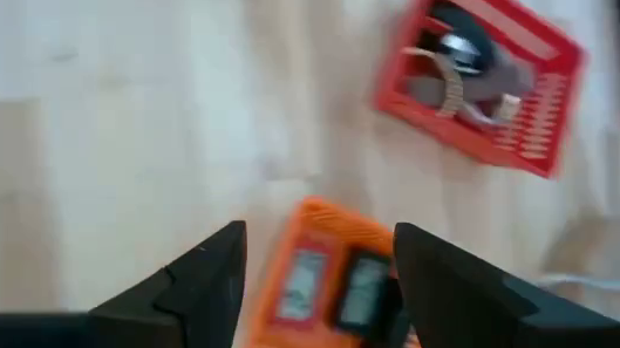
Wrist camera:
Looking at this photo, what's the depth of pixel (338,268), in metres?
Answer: 0.286 m.
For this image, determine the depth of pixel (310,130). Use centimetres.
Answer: 28.8 cm.
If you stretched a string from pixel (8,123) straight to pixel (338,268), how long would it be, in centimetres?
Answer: 23.6 cm.
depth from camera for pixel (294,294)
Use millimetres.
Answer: 267 mm.
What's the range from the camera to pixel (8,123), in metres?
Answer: 0.216 m.
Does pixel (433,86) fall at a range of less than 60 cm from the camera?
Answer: Yes.
